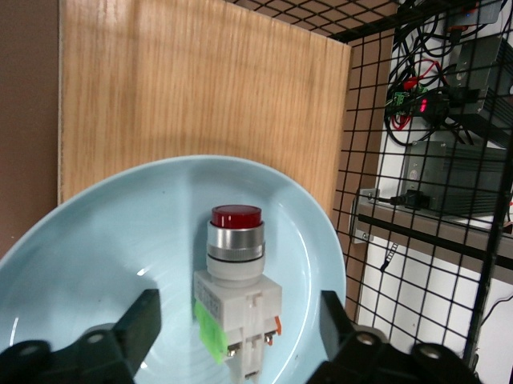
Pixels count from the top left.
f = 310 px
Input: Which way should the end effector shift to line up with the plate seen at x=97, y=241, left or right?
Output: Left, I think.
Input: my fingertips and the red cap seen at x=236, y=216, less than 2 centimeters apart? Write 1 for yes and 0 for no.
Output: 0
